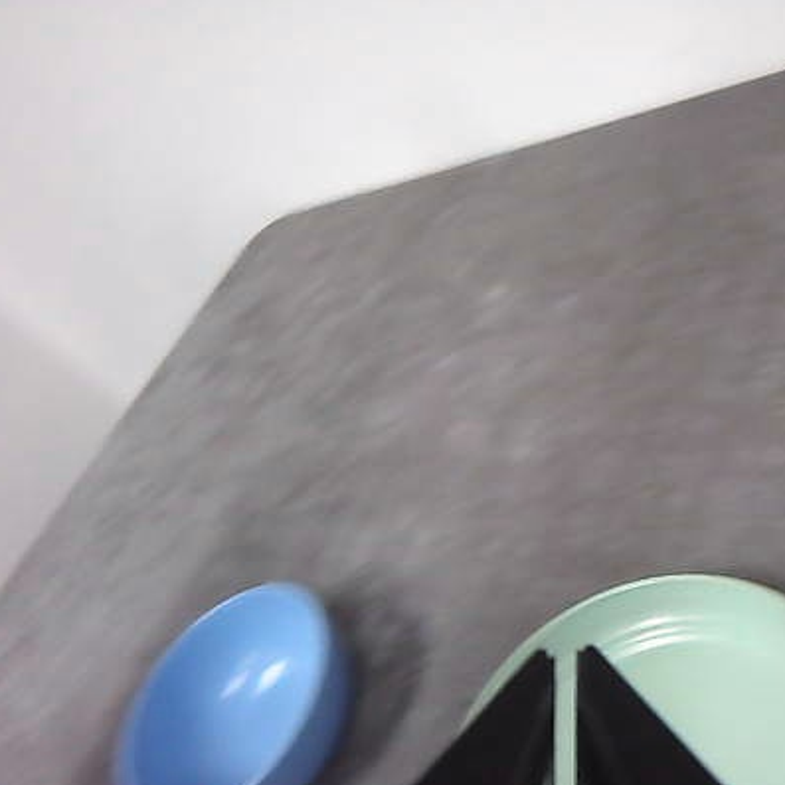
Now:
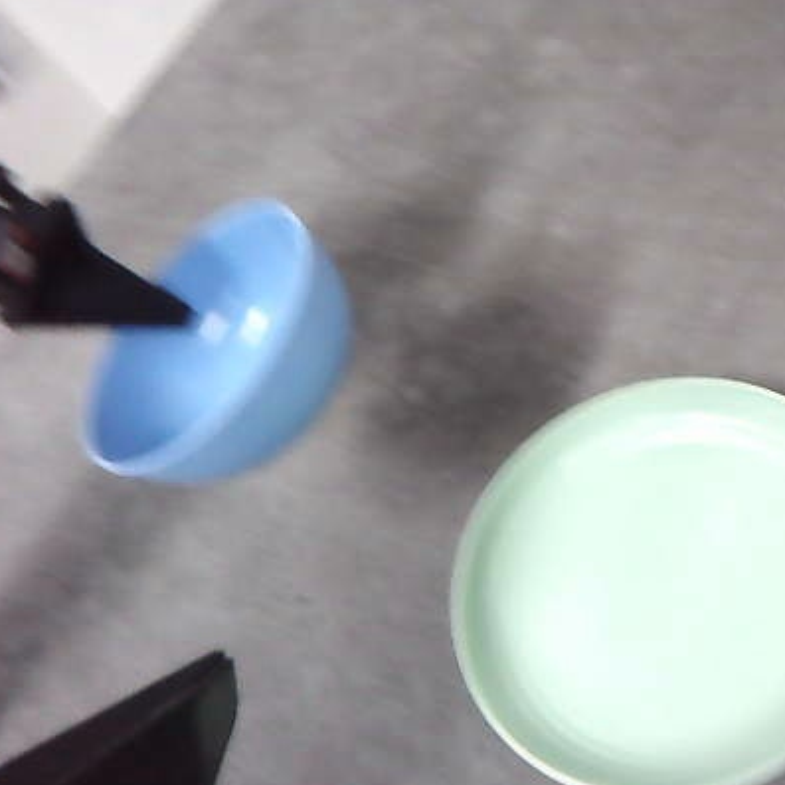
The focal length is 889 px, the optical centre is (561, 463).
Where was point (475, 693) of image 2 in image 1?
out of view
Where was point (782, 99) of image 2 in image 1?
[705, 303]
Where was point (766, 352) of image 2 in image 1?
[728, 544]
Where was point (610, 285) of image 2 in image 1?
[566, 501]
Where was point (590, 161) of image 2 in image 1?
[535, 387]
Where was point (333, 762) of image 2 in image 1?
out of view
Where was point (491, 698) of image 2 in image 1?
out of view
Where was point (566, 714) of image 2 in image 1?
out of view
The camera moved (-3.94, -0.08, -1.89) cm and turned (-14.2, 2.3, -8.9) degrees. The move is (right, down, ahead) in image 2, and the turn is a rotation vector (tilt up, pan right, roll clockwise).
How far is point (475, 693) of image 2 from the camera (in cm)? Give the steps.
In image 1: out of view, so can't triangulate
Estimated depth ≈ 39.6 cm
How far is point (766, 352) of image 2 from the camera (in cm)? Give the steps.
In image 1: (728, 544)
Lens distortion: small
With the camera's turn undone = (728, 544) rotated by (14.2, -2.3, 8.9) degrees = (695, 346)
Shift in x = 695 - 766 = -71 px
Pixels from centre = 695 - 561 = 134 px
Depth = (focal length · move right - pixels from centre · move ahead) / shift = (889 · (-3.94) - 134 · (-1.89)) / (-71) = (-3502.66 - (-253.26)) / (-71) = -3249.4 / (-71) = 45.8 cm
